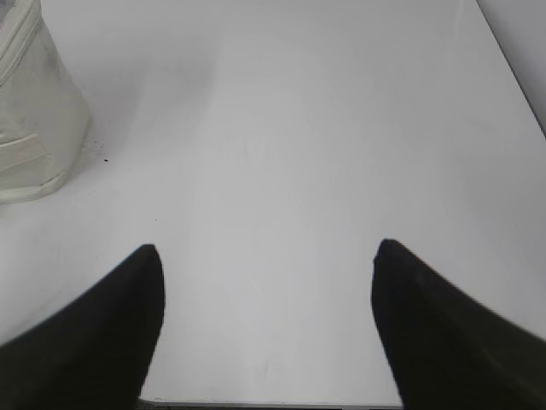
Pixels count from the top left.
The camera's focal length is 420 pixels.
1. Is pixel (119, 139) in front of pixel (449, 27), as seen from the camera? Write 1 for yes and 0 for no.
1
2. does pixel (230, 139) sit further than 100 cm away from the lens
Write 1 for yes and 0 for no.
0
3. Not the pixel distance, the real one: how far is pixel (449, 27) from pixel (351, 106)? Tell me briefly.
The Euclidean distance from pixel (449, 27) to pixel (351, 106) measures 20.5 cm.
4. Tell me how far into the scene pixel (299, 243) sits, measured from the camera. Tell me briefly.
The z-distance from the camera to pixel (299, 243) is 36.8 cm.
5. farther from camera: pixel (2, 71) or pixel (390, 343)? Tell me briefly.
Of the two, pixel (2, 71) and pixel (390, 343), the farther is pixel (2, 71).
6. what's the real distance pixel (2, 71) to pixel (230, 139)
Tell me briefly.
From pixel (2, 71) to pixel (230, 139) it is 20.9 cm.
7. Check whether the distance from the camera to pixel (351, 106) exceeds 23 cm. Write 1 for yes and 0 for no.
1
